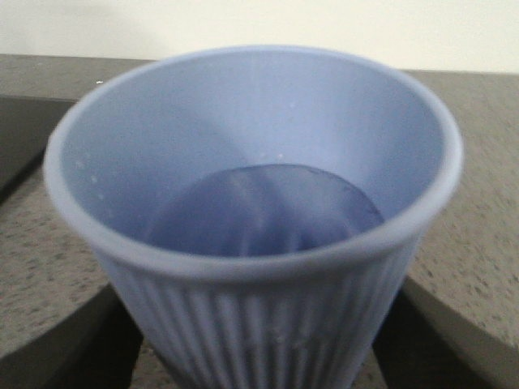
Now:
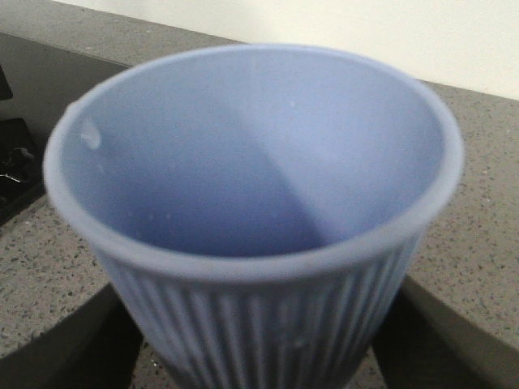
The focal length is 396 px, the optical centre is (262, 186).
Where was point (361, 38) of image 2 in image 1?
[249, 39]
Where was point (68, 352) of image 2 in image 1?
on the gripper
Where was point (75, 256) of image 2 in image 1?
[26, 276]
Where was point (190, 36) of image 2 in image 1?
[84, 63]
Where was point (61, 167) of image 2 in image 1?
moved
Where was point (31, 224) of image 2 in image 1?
out of view
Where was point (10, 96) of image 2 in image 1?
out of view
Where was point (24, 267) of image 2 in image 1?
out of view
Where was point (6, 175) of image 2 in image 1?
out of view
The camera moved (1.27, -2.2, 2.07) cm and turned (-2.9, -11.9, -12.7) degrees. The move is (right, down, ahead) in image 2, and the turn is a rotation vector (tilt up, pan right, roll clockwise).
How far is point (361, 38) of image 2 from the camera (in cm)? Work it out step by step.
In image 1: (249, 39)
Lens distortion: small
Without the rotation = (249, 39) rotated by (2.9, 11.9, 12.7) degrees = (369, 22)
Shift in y = 22 - 38 = -16 px
Pixels from centre = 22 - 186 = -164 px
Depth = (focal length * move down - pixels from centre * move ahead) / shift = (396 * (-2.2) - (-164) * 2.07) / (-16) = (-871.2 - (-339.48)) / (-16) = -531.72 / (-16) = 33.2 cm
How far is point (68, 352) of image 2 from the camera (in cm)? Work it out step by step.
In image 1: it moves with the camera, so can't triangulate
Estimated depth ~ 7.2 cm
